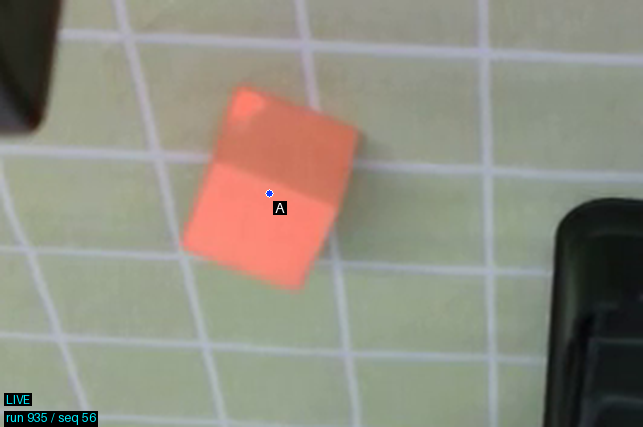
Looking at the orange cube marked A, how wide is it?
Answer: About 3.7 centimetres, judging by the image.
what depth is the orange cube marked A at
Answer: Maybe 40.4 centimetres.
